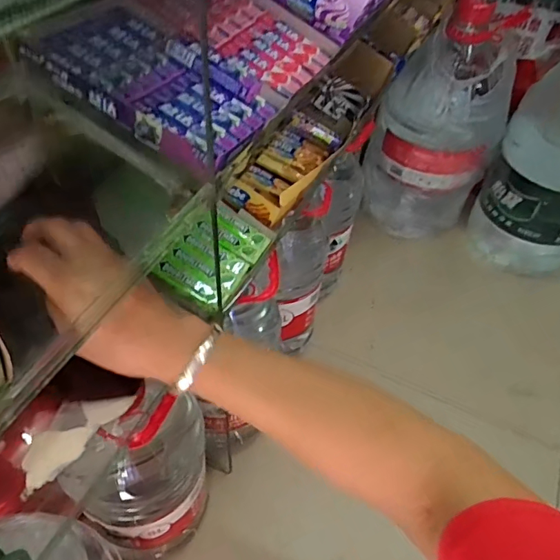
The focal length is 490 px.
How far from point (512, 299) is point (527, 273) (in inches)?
2.42

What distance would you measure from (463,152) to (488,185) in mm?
138

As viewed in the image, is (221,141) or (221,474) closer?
(221,141)

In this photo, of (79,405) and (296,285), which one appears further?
(296,285)

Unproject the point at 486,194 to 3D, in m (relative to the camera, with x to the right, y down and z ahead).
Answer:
(0.424, -0.174, 1.029)

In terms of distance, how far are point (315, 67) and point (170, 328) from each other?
26.1 centimetres

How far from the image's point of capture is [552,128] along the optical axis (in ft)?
2.890

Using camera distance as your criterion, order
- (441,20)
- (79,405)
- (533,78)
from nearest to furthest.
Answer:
1. (79,405)
2. (441,20)
3. (533,78)

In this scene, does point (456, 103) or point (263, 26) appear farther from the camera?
point (456, 103)

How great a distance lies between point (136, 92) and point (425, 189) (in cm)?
79.5

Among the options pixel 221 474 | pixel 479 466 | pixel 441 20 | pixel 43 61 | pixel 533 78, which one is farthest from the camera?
pixel 533 78

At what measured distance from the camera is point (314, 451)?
1.010 ft

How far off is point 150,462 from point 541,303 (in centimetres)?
89.3

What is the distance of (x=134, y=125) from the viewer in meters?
0.311

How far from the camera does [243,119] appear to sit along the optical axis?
1.186 feet

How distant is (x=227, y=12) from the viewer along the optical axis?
43.7cm

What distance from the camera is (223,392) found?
0.323 m

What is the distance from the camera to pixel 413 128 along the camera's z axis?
3.065ft

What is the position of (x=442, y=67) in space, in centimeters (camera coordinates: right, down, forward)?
(27.1, -35.4, 84.6)

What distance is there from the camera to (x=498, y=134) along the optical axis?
0.960m

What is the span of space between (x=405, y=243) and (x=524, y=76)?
38.8cm

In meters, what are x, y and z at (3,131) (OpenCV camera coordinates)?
(-0.203, -0.108, 0.356)

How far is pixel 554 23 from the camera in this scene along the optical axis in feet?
3.075
